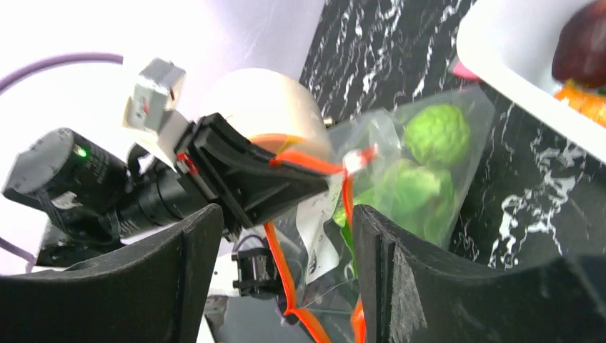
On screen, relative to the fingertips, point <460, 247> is lower.
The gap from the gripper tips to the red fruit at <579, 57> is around 32.4 cm.
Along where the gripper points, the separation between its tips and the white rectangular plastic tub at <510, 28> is 21.7 cm.
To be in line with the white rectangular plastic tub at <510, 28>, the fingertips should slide 21.6 cm to the right.
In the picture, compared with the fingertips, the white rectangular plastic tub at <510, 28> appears higher.
